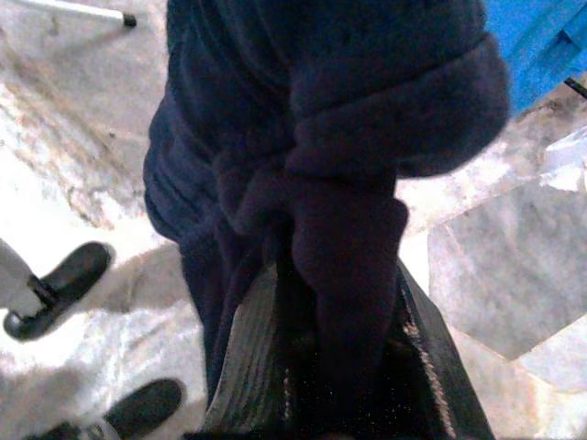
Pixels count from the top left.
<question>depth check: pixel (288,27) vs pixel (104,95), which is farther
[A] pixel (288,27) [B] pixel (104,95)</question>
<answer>[B]</answer>
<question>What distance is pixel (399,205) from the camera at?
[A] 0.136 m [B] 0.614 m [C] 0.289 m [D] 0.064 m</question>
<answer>[D]</answer>
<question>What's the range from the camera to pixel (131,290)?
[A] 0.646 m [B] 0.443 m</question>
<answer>[A]</answer>
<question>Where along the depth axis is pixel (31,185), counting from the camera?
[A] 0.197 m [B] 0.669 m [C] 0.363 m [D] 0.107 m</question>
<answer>[B]</answer>
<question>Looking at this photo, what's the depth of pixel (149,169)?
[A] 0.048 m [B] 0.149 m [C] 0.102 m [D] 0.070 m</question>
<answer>[B]</answer>
